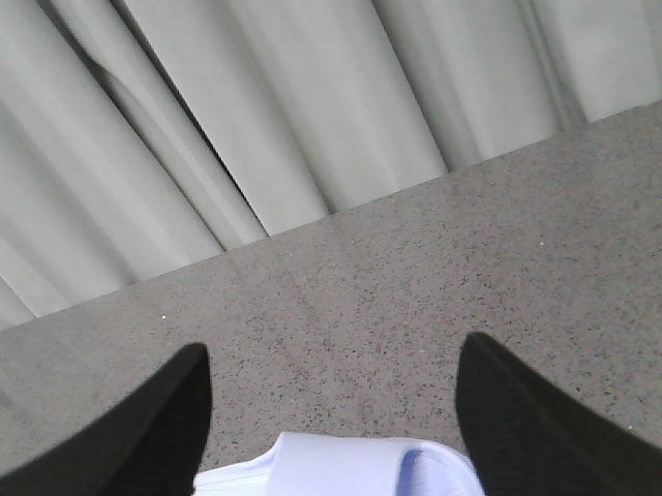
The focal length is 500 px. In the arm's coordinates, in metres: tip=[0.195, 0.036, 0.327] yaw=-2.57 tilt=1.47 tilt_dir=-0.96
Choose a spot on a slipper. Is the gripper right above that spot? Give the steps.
Slipper: pixel (304, 464)
Spot straight below the gripper: below the image
Error right in the image: about -0.092 m
Error up in the image: about 0.118 m
Image right, in the arm's axes = (cos(yaw), sin(yaw)) = (cos(-2.57), sin(-2.57)) = (-0.841, -0.541)
Image up, in the arm's axes = (-sin(yaw), cos(yaw)) = (0.541, -0.841)
Move = error right * image right + error up * image up = -0.092 * (-0.841, -0.541) + 0.118 * (0.541, -0.841) = (0.141, -0.049) m
New position = tip + move = (0.195, 0.036) + (0.141, -0.049) = (0.336, -0.013) m
Length of the move = sqrt(0.141^2 + (-0.049)^2) = 0.149 m
Lined up (within 0.02 m)? 0.149 >= 0.02, so no
